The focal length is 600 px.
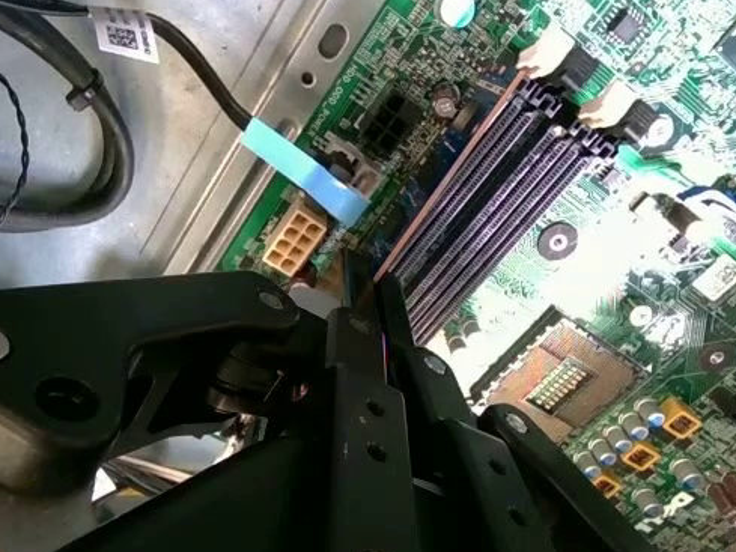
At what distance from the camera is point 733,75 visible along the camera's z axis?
0.535 ft

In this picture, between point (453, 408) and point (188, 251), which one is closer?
point (453, 408)

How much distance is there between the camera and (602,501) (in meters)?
0.104

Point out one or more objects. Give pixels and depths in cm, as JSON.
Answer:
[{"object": "stick", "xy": [450, 173], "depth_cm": 15.9}]

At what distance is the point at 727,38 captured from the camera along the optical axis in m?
0.159

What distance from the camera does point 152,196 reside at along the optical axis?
18.2 centimetres

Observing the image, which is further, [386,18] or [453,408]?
[386,18]

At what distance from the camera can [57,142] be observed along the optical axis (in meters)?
0.174

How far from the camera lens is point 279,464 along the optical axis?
80 millimetres

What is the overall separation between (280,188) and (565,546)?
115 mm

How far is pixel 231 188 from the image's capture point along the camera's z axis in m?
0.180

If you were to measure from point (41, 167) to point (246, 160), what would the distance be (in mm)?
64

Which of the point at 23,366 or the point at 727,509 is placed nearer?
the point at 23,366

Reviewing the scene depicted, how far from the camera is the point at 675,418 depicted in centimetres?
20.7

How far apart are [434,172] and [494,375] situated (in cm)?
7.7

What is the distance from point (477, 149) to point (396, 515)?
0.363ft

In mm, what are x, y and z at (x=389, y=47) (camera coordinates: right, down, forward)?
(5, -58, 154)

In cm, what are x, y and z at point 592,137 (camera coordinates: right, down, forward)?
(5.5, -3.4, 15.2)
